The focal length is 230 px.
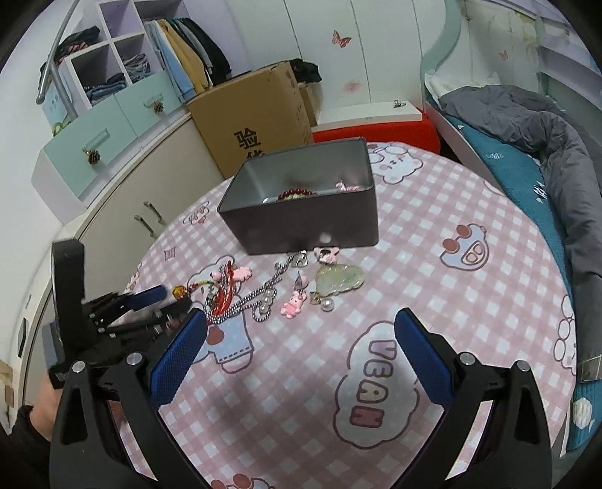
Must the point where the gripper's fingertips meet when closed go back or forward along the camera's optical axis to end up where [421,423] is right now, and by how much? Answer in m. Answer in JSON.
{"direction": "back", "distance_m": 0.022}

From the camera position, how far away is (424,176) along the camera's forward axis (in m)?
0.252

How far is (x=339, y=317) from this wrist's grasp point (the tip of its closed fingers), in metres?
0.063

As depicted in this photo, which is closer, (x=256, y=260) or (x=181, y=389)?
(x=181, y=389)

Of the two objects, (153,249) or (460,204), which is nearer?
(460,204)

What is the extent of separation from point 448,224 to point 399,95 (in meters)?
1.507

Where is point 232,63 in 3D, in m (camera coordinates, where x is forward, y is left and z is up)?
(1.086, 0.428, 1.147)

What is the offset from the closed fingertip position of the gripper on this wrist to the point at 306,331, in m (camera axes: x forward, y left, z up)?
(0.051, -0.004, -0.034)

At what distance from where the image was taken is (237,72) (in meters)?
1.136

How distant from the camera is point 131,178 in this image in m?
0.612

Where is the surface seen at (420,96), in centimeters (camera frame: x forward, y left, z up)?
(117.9, -81.4, 101.1)

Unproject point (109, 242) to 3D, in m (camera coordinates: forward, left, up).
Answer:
(0.535, 0.586, 0.009)

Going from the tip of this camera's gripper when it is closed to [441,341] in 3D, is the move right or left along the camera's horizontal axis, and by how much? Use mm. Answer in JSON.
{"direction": "right", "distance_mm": 56}

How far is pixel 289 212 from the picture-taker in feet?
0.641

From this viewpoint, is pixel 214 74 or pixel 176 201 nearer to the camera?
pixel 176 201

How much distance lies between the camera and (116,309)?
0.186m

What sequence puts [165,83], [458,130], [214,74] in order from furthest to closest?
1. [214,74]
2. [458,130]
3. [165,83]

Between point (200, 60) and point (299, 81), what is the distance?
568 millimetres

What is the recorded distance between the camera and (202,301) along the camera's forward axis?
0.229 meters

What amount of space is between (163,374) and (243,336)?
0.135m

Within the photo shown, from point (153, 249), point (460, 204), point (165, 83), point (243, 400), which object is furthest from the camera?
point (165, 83)

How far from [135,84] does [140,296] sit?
98.5cm

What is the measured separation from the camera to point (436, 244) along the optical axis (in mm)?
194

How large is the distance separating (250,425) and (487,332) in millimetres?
198

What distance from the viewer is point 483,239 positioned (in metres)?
0.179

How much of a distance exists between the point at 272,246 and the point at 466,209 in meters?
0.218

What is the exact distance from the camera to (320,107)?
1391 millimetres
